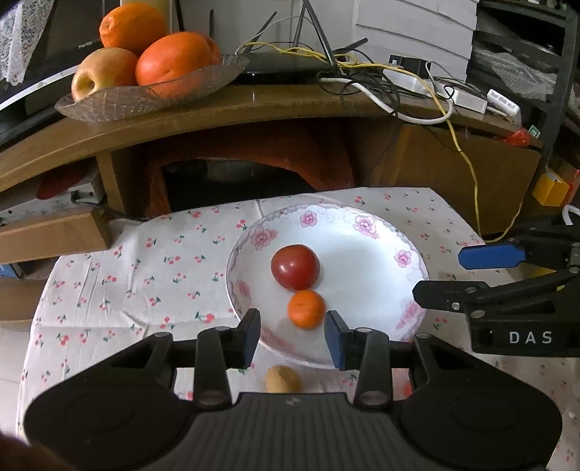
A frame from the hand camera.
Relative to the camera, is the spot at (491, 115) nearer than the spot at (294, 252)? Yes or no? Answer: no
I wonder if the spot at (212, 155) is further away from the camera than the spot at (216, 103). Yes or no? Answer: yes
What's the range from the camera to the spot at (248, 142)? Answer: 384 mm
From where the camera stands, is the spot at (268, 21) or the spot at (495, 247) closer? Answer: the spot at (495, 247)
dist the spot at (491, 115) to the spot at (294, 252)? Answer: 616 mm
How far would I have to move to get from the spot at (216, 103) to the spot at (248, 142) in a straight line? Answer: 115 mm
